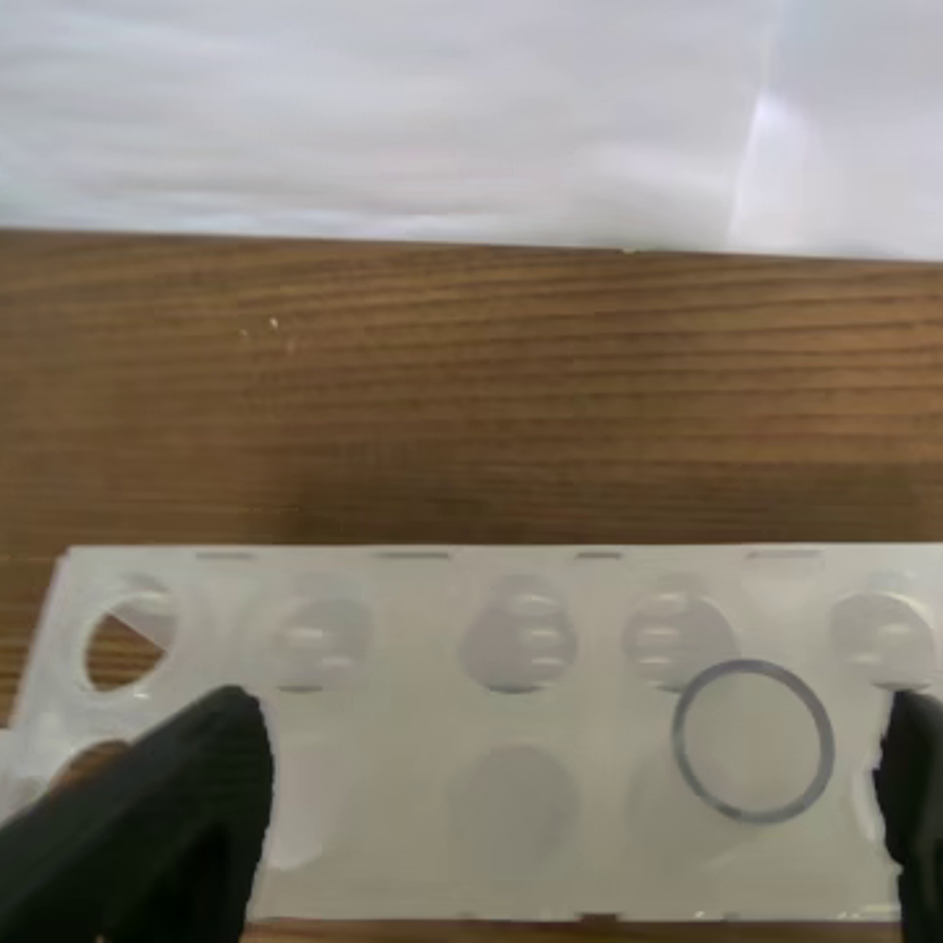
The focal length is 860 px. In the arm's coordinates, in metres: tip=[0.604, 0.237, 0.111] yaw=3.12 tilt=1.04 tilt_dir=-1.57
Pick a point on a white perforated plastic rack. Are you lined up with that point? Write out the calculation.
White perforated plastic rack: at (464, 671)
Where the gripper would land, going straight down: (578, 795)
Error right in the image ≈ -0.018 m
Error up in the image ≈ 0.018 m
Image right, in the arm's axes = (cos(yaw), sin(yaw)) = (cos(3.12), sin(3.12)) = (-1.000, 0.022)
Image up, in the arm's axes = (-sin(yaw), cos(yaw)) = (-0.022, -1.000)
Move = error right * image right + error up * image up = -0.018 * (-1.000, 0.022) + 0.018 * (-0.022, -1.000) = (0.018, -0.018) m
New position = tip + move = (0.604, 0.237) + (0.018, -0.018) = (0.622, 0.219) m
Distance to move = sqrt(0.018^2 + (-0.018)^2) = 0.025 m
Lined up (within 0.02 m)? 0.025 >= 0.02, so no
